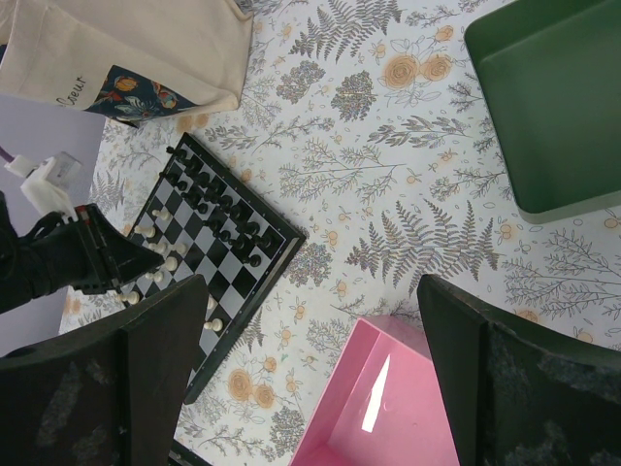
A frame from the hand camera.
The remaining forward travel before the fingers are even with the tiny black chessmen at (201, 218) is 28.4 centimetres.
Ignoring sideways offset, the green tray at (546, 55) is ahead of the fingertips along the gripper's axis by 27.0 centimetres.
In this image, the tiny black chessmen sits on the gripper's left.
The TCP must translate sideways to align with the green tray, by 21.8 centimetres right.
